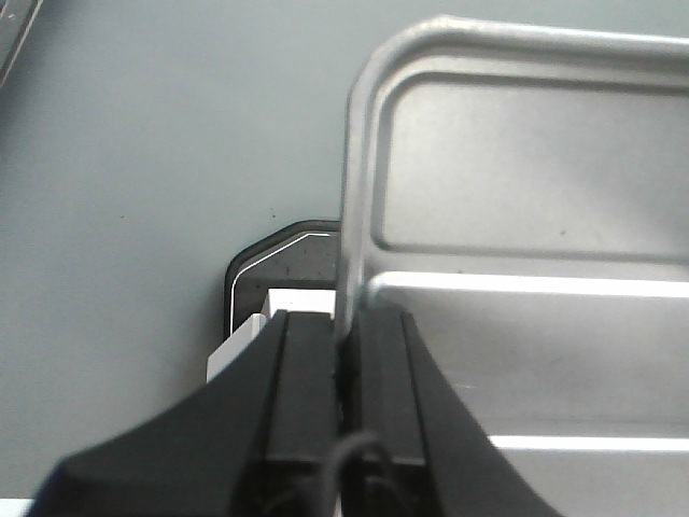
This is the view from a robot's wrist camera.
With the spot at (381, 222) set to zero depth, the dark rounded block @ (285, 260) sits at eight hundred millimetres.
For the spot at (201, 395) versus the spot at (457, 163), the deeper object is the spot at (457, 163).
In this image, the depth of the spot at (495, 242) is roughly one hundred twenty-seven millimetres.
Measured from the camera, the farther of the spot at (303, 279) and the spot at (656, 486) is the spot at (303, 279).
